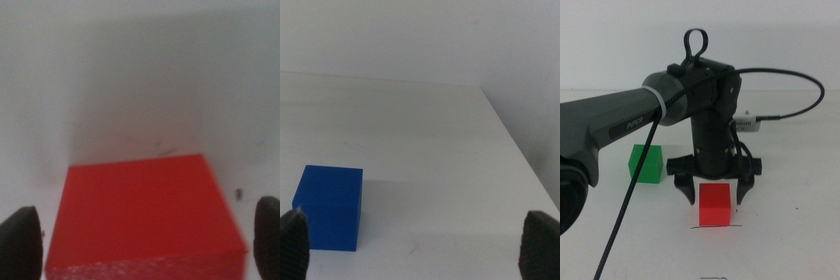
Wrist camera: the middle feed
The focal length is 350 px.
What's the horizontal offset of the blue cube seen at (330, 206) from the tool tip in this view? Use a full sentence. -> Centering the tool tip on the blue cube seen at (330, 206) calls for a sideways translation of 57 millimeters left.
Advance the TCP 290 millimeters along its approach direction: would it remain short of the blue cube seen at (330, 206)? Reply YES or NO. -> NO
